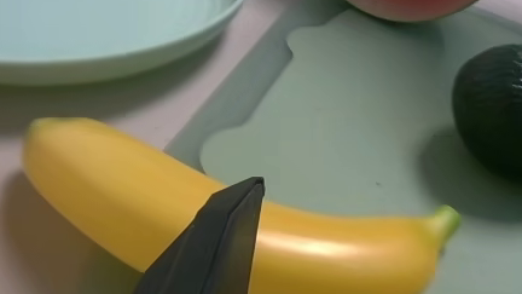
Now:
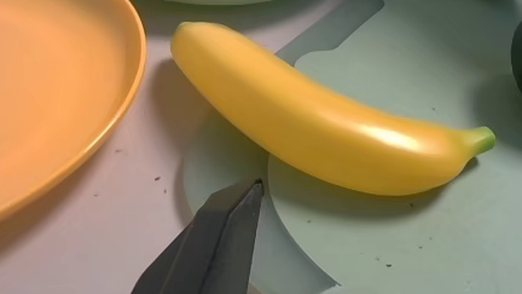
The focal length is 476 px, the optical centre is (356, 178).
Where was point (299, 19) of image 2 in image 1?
[194, 87]
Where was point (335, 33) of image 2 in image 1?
[242, 99]
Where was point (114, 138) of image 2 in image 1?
out of view
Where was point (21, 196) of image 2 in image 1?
out of view
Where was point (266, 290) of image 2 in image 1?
out of view
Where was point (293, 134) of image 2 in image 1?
hidden
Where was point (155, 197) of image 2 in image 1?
out of view
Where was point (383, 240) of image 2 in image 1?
out of view
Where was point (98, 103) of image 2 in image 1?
out of view
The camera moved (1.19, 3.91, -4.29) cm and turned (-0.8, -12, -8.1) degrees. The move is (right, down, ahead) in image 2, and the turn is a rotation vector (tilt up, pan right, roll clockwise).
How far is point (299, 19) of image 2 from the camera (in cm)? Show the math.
Match in image 1: (194, 87)
Lens distortion: small
With the camera's turn undone = (194, 87) rotated by (0.8, 12, 8.1) degrees = (313, 70)
Disparity in y = 70 − 19 = 51 px
Pixels from centre = 70 − 178 = -108 px
Depth = (focal length × move down − pixels from centre × move ahead) / disparity = (476 × 3.91 − (-108) × (-4.29)) / 51 = (1861.16 − 463.32) / 51 = 1397.84 / 51 = 27.4 cm
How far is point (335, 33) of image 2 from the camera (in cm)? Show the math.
Match in image 1: (242, 99)
Lens distortion: small
With the camera's turn undone = (242, 99) rotated by (0.8, 12, 8.1) degrees = (356, 86)
Disparity in y = 86 − 33 = 53 px
Pixels from centre = 86 − 178 = -92 px
Depth = (focal length × move down − pixels from centre × move ahead) / disparity = (476 × 3.91 − (-92) × (-4.29)) / 53 = (1861.16 − 394.68) / 53 = 1466.48 / 53 = 27.7 cm
